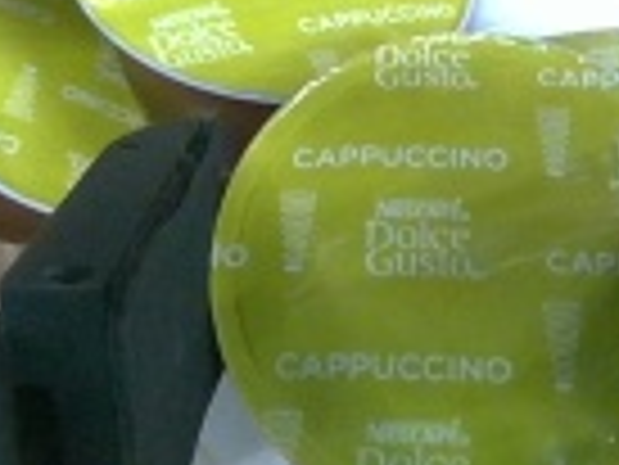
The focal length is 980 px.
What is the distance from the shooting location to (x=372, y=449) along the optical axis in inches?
3.20

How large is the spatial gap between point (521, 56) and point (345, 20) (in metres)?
0.036

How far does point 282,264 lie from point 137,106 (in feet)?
0.216

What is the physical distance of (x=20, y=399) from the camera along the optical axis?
0.249ft

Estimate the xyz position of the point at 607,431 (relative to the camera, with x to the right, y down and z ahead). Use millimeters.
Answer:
(25, 17, 81)

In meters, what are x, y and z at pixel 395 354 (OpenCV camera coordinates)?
(0.008, 0.010, 0.083)

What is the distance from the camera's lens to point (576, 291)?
3.33 inches

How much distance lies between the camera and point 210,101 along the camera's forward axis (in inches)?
4.70

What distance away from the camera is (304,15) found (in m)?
0.122

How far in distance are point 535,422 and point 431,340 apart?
0.011 m

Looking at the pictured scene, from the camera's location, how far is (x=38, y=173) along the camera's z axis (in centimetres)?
13.4

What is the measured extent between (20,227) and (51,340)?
0.222ft

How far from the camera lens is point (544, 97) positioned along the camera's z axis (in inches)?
3.57

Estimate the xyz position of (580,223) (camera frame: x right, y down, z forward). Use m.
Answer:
(0.025, -0.001, 0.087)

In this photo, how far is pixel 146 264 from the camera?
79mm

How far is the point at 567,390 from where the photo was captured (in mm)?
82
